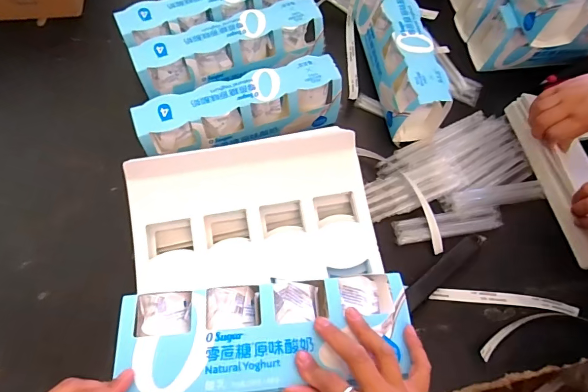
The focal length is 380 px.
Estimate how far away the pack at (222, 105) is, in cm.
52.8
